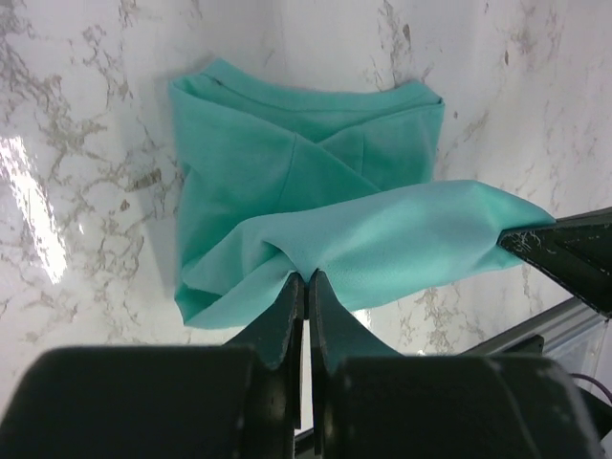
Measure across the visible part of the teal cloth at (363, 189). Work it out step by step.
True size ≈ 21.4 cm
Endpoints: (183, 194), (493, 187)
Size in the image = √((493 - 183)² + (194 - 187)²) = 310 px
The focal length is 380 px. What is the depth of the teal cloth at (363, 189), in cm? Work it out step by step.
Distance from the camera = focal length · true size / size in the image = 380 · 21.4 / 310 = 26.2 cm
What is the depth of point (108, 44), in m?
0.221
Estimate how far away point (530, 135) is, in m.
0.421
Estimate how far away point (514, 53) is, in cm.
37.0
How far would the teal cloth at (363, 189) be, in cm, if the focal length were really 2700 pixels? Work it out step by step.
Distance from the camera = focal length · true size / size in the image = 2700 · 21.4 / 310 = 186.4 cm
